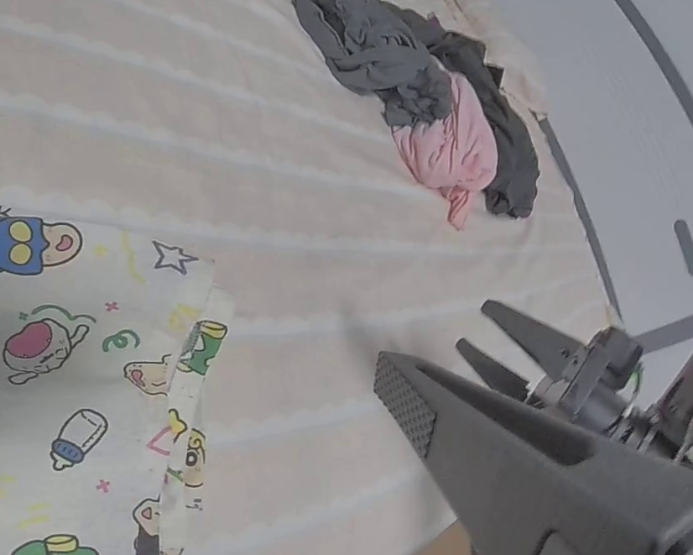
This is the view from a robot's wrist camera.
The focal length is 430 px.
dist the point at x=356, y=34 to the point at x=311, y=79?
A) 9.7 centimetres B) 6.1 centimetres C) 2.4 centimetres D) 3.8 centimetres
A
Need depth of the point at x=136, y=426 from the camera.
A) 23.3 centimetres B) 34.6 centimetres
A
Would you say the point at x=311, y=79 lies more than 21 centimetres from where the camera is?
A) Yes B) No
A
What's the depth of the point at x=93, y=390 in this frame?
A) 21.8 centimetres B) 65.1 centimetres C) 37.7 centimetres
A
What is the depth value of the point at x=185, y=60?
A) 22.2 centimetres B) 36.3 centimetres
B
